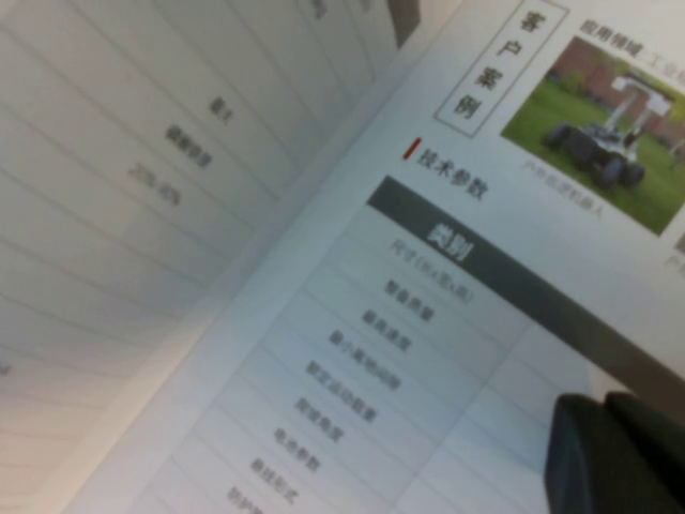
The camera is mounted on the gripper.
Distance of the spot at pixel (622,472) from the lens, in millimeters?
88 millimeters
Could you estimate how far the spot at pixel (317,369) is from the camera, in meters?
0.131 meters
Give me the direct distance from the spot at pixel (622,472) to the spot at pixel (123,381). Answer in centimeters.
9.7 centimeters
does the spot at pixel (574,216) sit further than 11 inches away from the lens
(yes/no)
no
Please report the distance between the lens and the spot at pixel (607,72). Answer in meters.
0.130 meters
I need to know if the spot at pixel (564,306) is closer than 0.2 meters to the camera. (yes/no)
yes
